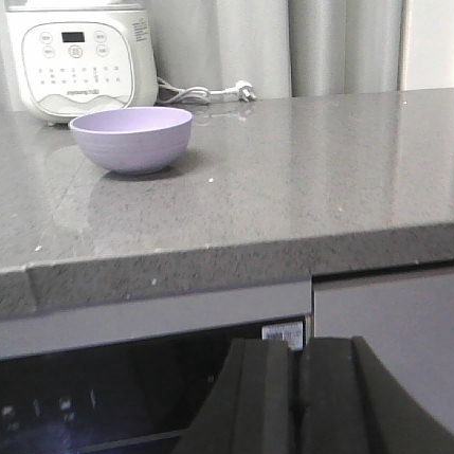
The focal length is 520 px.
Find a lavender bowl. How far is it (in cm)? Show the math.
Position in the image: (129, 140)
Opposite edges: (75, 140), (188, 140)
Apparent span = 188 - 75 = 113 px
Real span ≈ 11.7 cm
Depth = focal length · real span / apparent span = 520 · 11.7 / 113 = 53.8 cm
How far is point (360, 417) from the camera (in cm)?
8.9
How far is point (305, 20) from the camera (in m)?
0.995
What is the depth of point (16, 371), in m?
0.451
